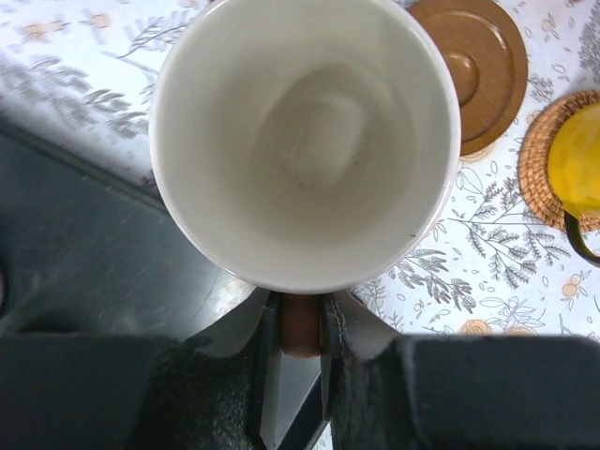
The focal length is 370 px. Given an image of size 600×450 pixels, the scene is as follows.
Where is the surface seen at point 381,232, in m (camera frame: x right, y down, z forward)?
(0.022, 0.001, 0.105)

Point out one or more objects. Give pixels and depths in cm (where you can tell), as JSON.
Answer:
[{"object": "held cup", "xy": [305, 131]}, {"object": "yellow cup", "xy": [577, 150], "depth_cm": 24.1}]

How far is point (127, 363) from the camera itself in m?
0.032

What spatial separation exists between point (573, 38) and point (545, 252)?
0.160 meters

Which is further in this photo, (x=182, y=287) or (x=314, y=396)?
(x=314, y=396)

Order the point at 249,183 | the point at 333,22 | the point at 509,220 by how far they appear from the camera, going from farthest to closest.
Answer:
the point at 509,220
the point at 249,183
the point at 333,22

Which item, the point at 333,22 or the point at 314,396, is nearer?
the point at 333,22

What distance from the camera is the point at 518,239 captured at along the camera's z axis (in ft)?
0.947

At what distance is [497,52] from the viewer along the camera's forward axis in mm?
252

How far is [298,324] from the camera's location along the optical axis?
0.121m

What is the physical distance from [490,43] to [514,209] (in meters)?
0.123

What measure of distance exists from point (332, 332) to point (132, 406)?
0.058 m

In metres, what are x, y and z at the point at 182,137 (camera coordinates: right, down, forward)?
(-0.035, -0.027, 0.106)

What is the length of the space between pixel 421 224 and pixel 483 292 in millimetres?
236

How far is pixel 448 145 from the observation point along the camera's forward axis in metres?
0.092

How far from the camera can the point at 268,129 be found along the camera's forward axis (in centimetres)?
14.5

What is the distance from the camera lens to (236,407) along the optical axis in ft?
0.181

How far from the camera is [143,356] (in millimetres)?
32
